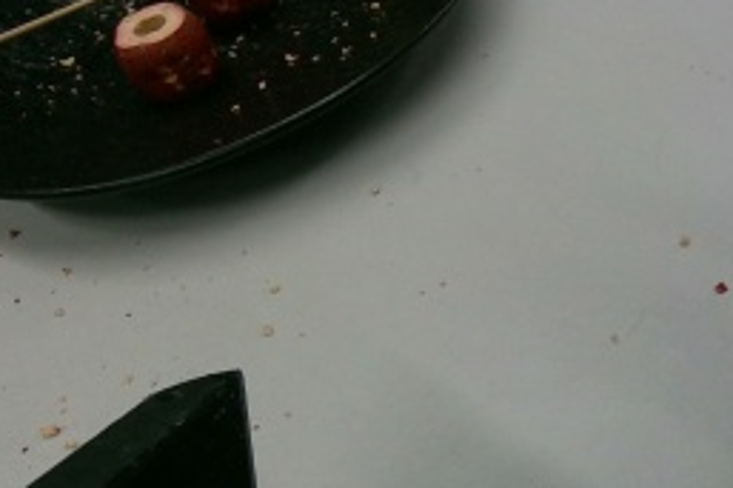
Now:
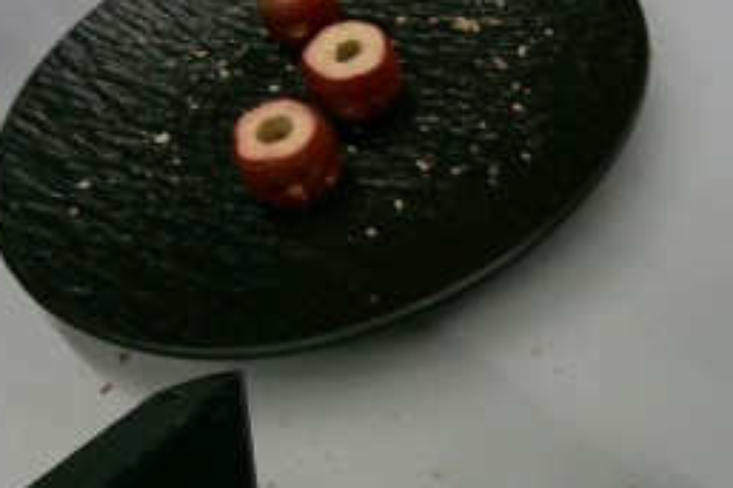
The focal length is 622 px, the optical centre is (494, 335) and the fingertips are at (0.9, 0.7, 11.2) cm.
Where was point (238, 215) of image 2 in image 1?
[124, 111]
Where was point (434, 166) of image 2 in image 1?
[299, 57]
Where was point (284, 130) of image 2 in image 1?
[158, 25]
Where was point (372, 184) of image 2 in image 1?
[245, 76]
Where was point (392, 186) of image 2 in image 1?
[260, 76]
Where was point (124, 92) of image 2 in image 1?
[39, 30]
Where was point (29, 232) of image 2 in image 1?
out of view
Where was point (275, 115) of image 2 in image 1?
[152, 16]
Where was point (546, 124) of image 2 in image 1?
[394, 7]
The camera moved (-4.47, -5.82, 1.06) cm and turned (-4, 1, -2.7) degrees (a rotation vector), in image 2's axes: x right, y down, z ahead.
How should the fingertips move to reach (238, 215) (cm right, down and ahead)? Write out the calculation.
In image 1: (124, 111)
Lens distortion: small
With the camera's turn undone = (124, 111) rotated by (4, -1, 2.7) degrees = (110, 39)
Parallax in y = 39 − 215 = -176 px
Pixels from centre = 39 − 335 = -296 px
Depth = (focal length × move down − pixels from centre × move ahead) ÷ parallax = (622 × (-5.82) − (-296) × 1.06) ÷ (-176) = (-3620.04 − (-313.76)) ÷ (-176) = -3306.28 ÷ (-176) = 18.8 cm
Right of the camera = (x − centre x) × depth ÷ focal length = (238 − 494) × 18.8 ÷ 622 = -7.7 cm
Down from the camera = (y − centre y) × depth ÷ focal length = (215 − 335) × 18.8 ÷ 622 = -3.6 cm
Offset = (right, down, depth) − fingertips = (-7.7, -3.6, 18.8) − (0.9, 0.7, 11.2) = (-8.6, -4.3, 7.6) cm
Between the fingers? no
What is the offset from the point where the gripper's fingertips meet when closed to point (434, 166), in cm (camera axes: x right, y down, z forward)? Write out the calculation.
In image 1: (299, 57)
Lens distortion: small
With the camera's turn undone = (299, 57) rotated by (4, -1, 2.7) degrees = (295, -8)
Parallax in y = -8 − 166 = -174 px
Pixels from centre = -8 − 335 = -343 px
Depth = (focal length × move down − pixels from centre × move ahead) ÷ parallax = (622 × (-5.82) − (-343) × 1.06) ÷ (-174) = (-3620.04 − (-363.58)) ÷ (-174) = -3256.46 ÷ (-174) = 18.7 cm
Right of the camera = (x − centre x) × depth ÷ focal length = (434 − 494) × 18.7 ÷ 622 = -1.8 cm
Down from the camera = (y − centre y) × depth ÷ focal length = (166 − 335) × 18.7 ÷ 622 = -5.1 cm
Offset = (right, down, depth) − fingertips = (-1.8, -5.1, 18.7) − (0.9, 0.7, 11.2) = (-2.7, -5.8, 7.5) cm
Between the fingers? no
